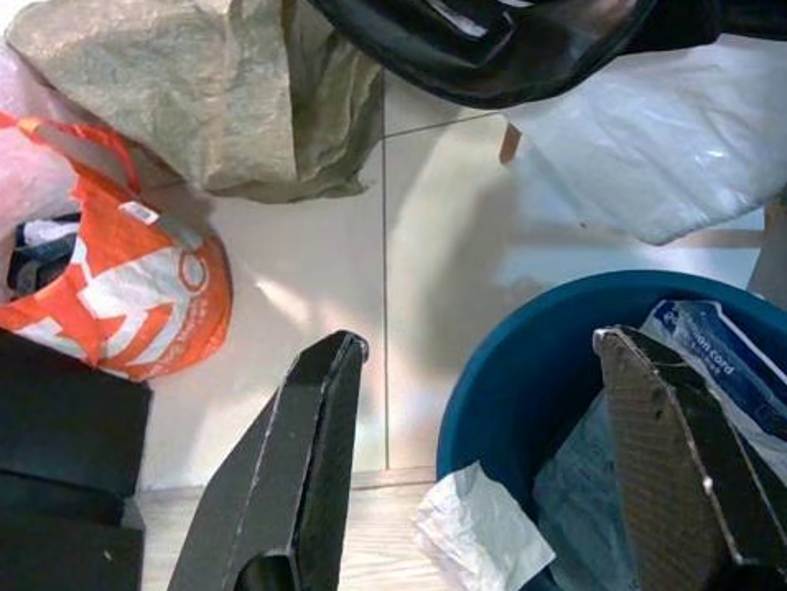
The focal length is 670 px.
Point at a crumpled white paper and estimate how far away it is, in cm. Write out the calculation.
Position in the image: (481, 537)
Edge pixels: (433, 485), (524, 585)
Span in pixels = √((524 - 433)² + (585 - 485)²) = 135 px
Real span ≈ 9.8 cm
Depth = focal length × real span / span in pixels = 670 × 9.8 / 135 = 48.6 cm
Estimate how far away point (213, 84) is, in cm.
69.4
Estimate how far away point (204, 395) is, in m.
0.923
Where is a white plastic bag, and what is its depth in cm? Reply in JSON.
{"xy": [662, 132], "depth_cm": 57.4}
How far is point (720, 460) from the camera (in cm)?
7.5
